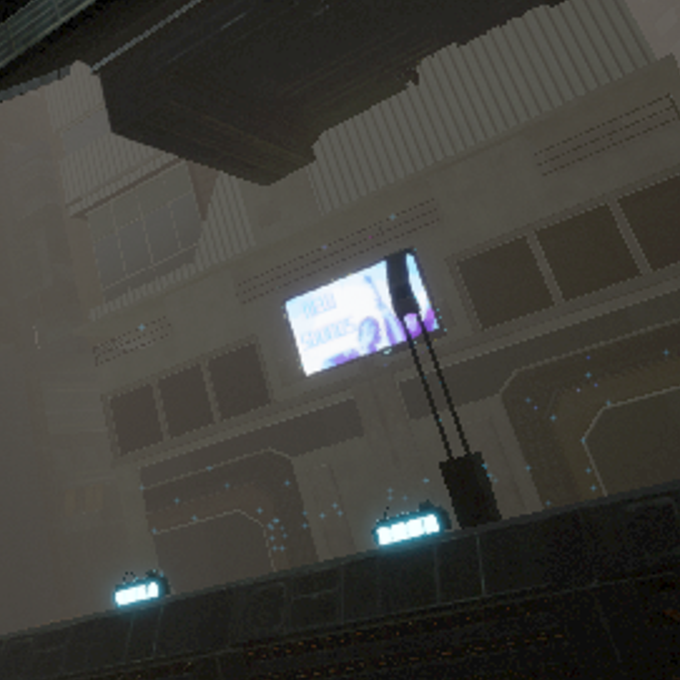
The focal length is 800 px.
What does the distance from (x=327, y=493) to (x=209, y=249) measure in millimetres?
10133

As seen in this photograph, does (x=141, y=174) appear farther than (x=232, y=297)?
Yes

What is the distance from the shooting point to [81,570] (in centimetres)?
3917

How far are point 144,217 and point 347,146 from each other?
33.6 ft

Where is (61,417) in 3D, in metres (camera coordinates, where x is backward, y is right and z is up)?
(-40.62, -14.23, -3.85)

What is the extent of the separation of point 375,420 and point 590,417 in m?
6.71

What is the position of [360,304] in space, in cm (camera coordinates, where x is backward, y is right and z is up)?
(-2886, 56, 139)

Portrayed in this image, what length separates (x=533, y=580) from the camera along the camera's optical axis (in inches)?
478

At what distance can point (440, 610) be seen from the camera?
12.6 meters

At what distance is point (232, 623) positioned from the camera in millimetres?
14602

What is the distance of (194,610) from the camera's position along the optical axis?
14875mm

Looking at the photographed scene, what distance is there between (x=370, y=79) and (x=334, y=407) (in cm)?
1446

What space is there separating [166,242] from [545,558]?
81.0 feet

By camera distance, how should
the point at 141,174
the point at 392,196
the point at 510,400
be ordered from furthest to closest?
the point at 141,174, the point at 392,196, the point at 510,400

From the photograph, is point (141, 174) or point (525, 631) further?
point (141, 174)

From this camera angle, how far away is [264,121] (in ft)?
57.7

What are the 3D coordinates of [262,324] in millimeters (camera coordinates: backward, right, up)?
(-30757, -3055, 696)

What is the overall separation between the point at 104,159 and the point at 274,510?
16696 millimetres

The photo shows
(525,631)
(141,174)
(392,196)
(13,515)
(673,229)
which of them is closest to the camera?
(525,631)

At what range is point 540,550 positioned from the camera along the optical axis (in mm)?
12320

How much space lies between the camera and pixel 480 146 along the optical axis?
26.7m

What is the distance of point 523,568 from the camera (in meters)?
12.3
